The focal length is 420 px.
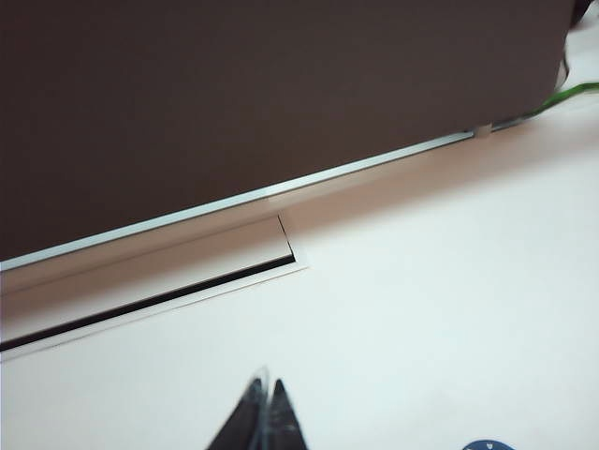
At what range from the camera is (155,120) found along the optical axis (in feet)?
1.487

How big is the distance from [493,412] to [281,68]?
37.6 centimetres

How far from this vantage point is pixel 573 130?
57.8cm

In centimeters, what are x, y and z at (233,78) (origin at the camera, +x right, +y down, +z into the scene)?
(-7.8, -15.6, 45.1)

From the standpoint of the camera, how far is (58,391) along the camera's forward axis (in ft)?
1.246

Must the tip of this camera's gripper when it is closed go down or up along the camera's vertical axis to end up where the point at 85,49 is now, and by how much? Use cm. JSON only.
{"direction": "up", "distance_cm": 20.2}

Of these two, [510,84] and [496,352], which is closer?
[496,352]

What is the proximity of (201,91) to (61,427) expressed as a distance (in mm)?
336

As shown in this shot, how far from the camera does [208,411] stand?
34.4 cm

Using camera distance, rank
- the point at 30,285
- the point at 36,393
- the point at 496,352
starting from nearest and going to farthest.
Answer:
the point at 496,352, the point at 36,393, the point at 30,285

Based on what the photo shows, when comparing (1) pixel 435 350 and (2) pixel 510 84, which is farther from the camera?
(2) pixel 510 84

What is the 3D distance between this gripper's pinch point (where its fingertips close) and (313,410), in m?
0.259

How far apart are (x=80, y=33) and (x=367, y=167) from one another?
1.192 ft

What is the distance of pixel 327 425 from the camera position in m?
0.321

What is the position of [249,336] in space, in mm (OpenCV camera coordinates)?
(-54, 102, 396)

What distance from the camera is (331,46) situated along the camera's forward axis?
1.511 feet

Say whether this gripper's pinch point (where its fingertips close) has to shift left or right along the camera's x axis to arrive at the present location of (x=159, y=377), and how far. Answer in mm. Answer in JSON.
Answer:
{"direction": "left", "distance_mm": 121}

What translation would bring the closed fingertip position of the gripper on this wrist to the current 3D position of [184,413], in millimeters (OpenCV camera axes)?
(-90, 114, 250)

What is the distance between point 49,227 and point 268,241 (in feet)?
0.831

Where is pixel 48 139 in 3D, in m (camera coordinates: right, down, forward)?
(-0.263, -0.088, 0.433)

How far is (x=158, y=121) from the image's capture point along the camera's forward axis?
0.455 meters

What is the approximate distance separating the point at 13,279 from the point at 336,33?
474mm

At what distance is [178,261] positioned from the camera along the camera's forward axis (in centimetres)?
49.6

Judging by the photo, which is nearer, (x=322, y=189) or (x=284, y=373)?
(x=284, y=373)

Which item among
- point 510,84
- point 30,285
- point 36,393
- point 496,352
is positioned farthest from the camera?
point 510,84

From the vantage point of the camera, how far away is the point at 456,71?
52.2cm

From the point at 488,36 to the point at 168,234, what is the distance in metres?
0.456
